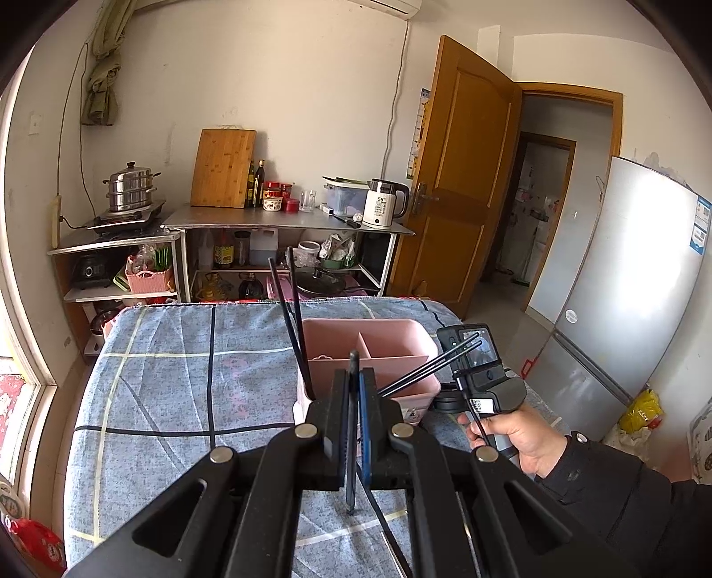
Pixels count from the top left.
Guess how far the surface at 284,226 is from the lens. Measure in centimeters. about 110.9 cm
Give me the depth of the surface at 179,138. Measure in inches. about 41.2 in
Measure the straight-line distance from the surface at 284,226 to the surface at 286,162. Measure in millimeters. about 545 mm
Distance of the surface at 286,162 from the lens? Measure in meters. about 1.364 m
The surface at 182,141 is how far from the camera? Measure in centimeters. about 106.3 cm
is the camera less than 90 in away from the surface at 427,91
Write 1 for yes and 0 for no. 1
